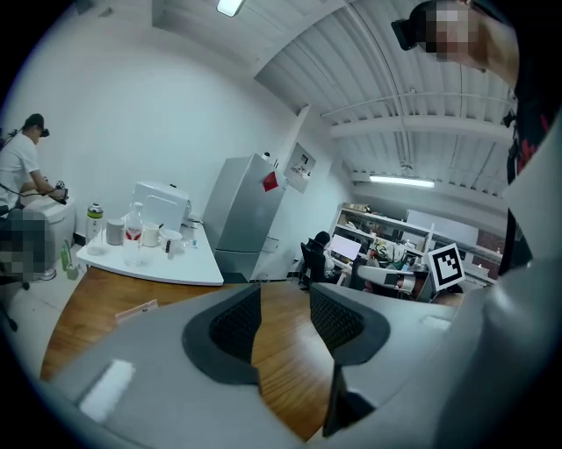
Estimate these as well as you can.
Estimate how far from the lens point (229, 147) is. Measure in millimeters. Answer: 1353 millimeters
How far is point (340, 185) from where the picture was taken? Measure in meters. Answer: 2.991 meters
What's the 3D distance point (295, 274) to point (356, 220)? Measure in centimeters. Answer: 211.5 centimeters
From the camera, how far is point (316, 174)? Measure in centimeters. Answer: 212.8 centimeters
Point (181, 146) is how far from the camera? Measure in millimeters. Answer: 1048 millimeters
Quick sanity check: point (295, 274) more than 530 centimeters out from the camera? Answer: no
